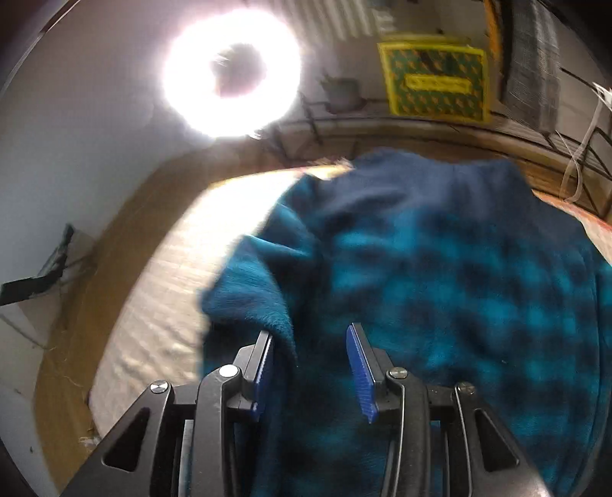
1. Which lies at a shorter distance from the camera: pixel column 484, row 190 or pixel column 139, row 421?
Pixel column 139, row 421
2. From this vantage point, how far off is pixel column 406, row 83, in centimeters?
52.5 cm
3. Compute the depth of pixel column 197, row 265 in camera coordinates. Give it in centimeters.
36.5 cm
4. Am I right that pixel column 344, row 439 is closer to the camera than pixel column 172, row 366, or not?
Yes
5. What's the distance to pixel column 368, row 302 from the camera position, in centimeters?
20.0 cm
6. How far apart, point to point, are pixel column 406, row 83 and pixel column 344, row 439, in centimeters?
84.6 cm
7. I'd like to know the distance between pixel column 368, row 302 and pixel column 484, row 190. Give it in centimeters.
17.7 cm
